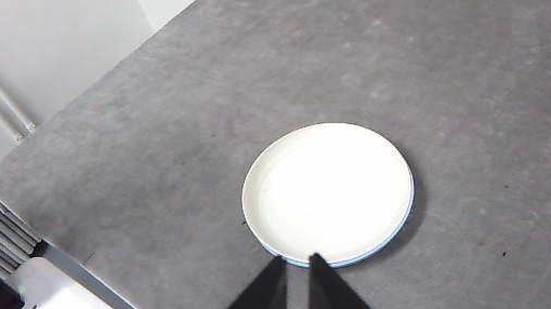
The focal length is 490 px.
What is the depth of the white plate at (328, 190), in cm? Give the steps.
True span ≈ 20.6 cm
Edge pixels: (243, 195), (412, 195)
Apparent span = 412 − 243 = 169 px
Depth = focal length × true span / apparent span = 490 × 20.6 / 169 = 59.7 cm
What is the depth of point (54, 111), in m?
1.52
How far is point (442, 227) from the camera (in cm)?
53.4
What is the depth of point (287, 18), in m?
0.89
